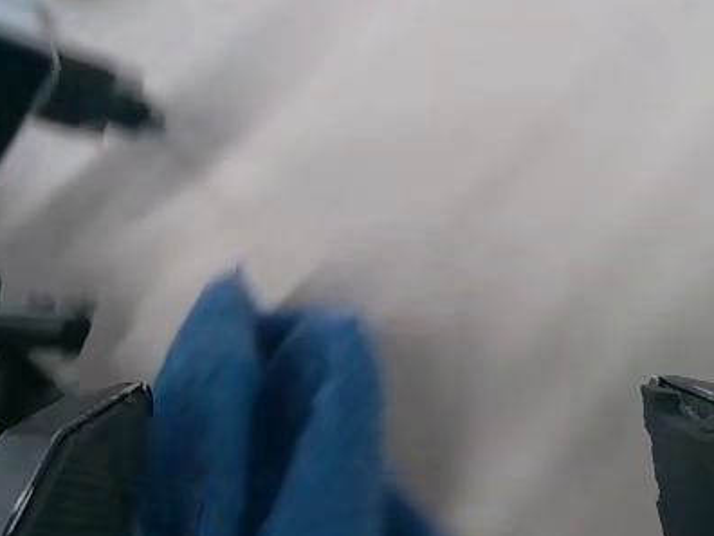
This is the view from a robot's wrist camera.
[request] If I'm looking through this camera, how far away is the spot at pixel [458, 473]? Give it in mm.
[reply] 130
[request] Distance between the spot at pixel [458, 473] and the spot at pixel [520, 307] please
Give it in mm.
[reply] 38
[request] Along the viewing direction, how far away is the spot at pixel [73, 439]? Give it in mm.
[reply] 72
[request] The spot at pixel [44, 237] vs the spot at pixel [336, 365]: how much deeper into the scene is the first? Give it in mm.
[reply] 74
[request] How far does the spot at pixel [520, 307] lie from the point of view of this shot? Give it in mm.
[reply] 148
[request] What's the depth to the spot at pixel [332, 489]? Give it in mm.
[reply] 118
